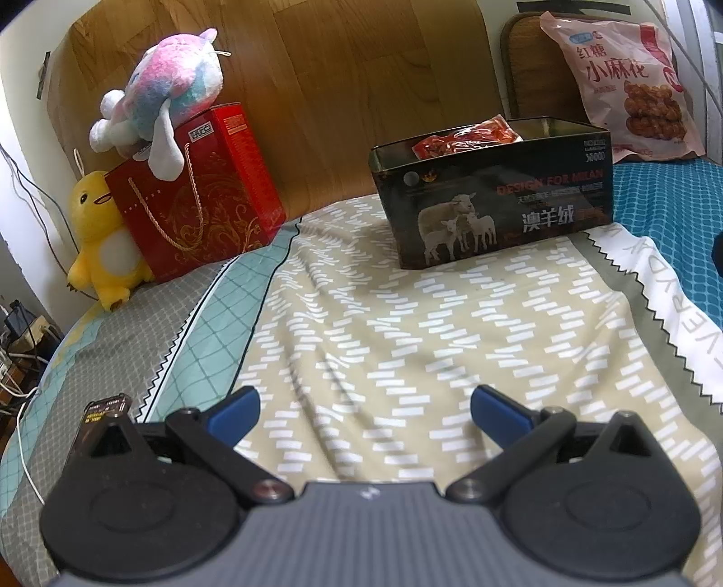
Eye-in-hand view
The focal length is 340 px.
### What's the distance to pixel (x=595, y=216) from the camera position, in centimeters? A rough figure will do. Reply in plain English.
The distance from the camera to pixel (x=595, y=216) is 23 cm.

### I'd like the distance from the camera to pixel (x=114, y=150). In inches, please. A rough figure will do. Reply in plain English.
Relative to the camera, pixel (x=114, y=150) sits at a depth of 15 in.

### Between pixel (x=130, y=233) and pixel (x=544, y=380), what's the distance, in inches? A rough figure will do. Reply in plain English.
The actual distance between pixel (x=130, y=233) and pixel (x=544, y=380) is close to 21 in.

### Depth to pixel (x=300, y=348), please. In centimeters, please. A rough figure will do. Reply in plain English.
The estimated depth of pixel (x=300, y=348) from the camera is 21 cm.

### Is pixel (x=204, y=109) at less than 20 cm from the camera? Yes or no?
no

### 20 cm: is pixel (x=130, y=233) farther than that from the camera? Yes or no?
yes

